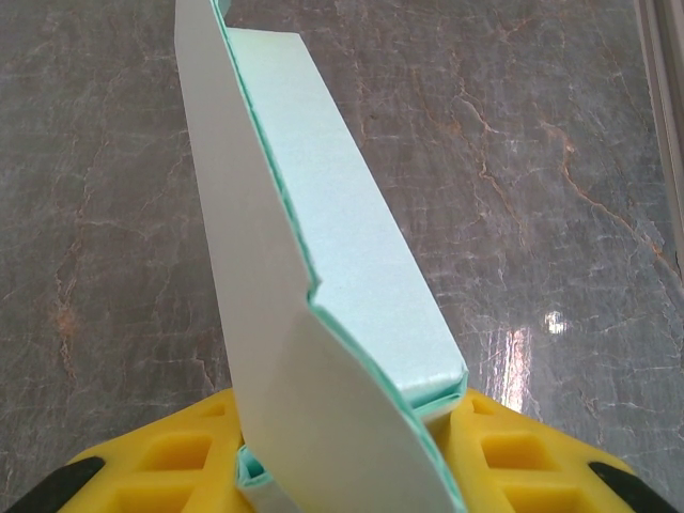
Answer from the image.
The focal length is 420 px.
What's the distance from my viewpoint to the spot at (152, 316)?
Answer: Estimated at 9.0 inches.
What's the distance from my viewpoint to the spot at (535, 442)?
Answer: Estimated at 2.7 inches.
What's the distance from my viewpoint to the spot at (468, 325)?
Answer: Estimated at 9.7 inches.
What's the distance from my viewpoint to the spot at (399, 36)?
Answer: Estimated at 14.2 inches.
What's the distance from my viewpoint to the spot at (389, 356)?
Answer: Estimated at 2.8 inches.
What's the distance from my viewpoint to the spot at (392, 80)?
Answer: Estimated at 13.2 inches.
